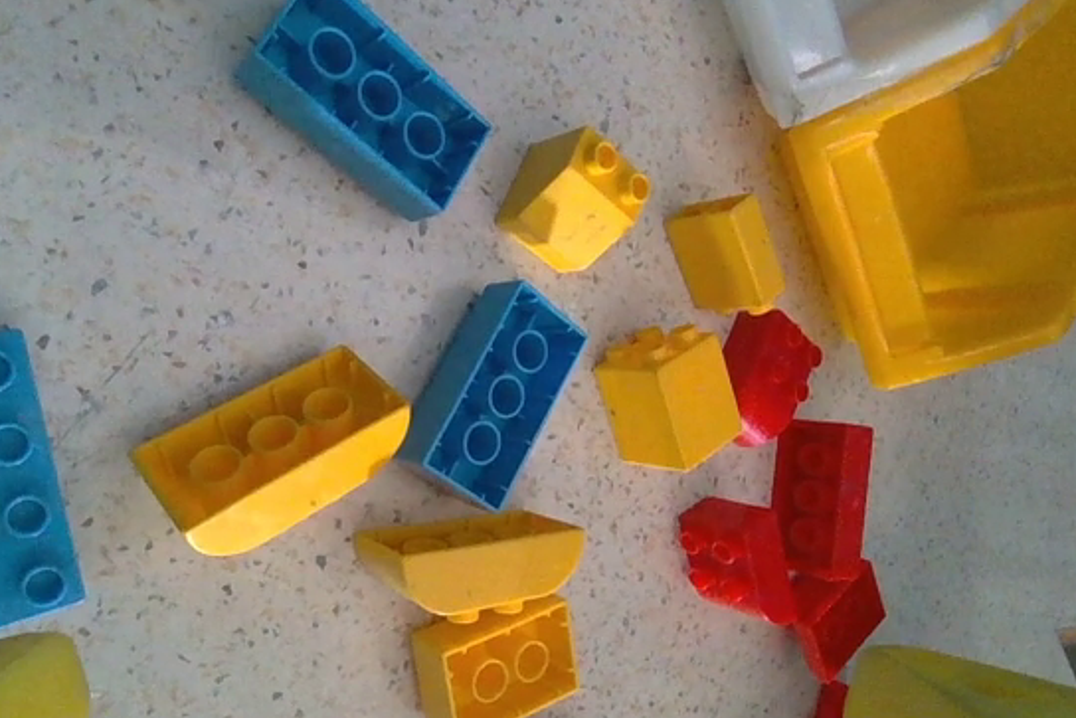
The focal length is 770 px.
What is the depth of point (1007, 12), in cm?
26.4
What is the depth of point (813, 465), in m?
0.319
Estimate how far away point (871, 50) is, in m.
0.272
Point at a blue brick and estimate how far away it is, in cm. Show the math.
Location: (331, 72)
Endpoints: (276, 20), (461, 181)
Size in the image = √((461 − 276)² + (181 − 20)²) = 245 px
Actual size ≈ 6.3 cm
Depth = focal length × actual size ÷ size in the image = 770 × 6.3 ÷ 245 = 19.8 cm
